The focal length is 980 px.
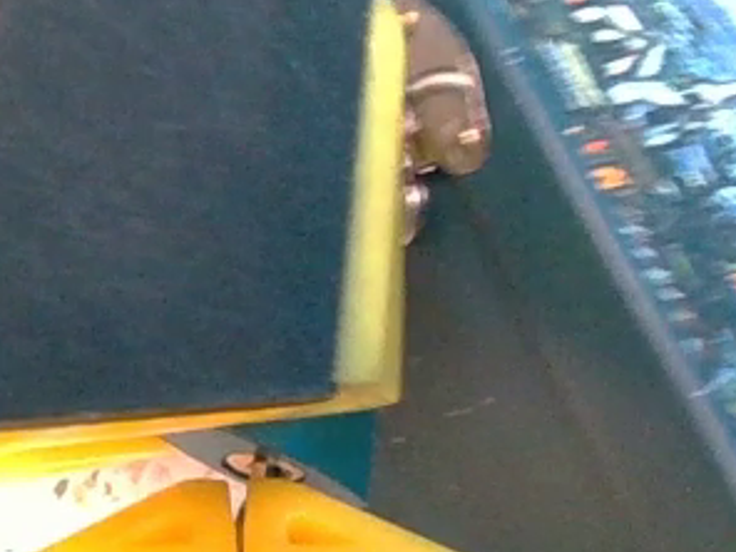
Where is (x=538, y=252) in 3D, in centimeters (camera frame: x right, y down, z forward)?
(1.8, -0.3, 11.0)

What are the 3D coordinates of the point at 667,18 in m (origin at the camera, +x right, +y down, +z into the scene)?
(0.036, -0.032, 0.123)

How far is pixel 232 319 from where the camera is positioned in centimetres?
6.1

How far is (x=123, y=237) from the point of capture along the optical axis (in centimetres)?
5.5

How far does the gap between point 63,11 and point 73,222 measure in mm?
13

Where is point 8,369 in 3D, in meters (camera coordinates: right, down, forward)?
(-0.018, 0.005, 0.049)

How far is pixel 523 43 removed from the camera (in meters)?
0.11

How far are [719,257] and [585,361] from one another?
18 mm

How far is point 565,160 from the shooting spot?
0.346 ft

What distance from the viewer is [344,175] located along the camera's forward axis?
7.2 centimetres

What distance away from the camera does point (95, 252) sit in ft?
0.18

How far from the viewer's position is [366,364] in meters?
0.07

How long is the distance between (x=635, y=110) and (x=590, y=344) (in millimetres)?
27

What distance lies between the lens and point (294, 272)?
66mm

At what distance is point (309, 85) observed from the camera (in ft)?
0.23

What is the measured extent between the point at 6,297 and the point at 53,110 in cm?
1.1

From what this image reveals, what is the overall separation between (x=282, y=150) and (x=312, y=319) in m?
0.01

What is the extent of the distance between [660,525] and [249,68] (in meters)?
0.07
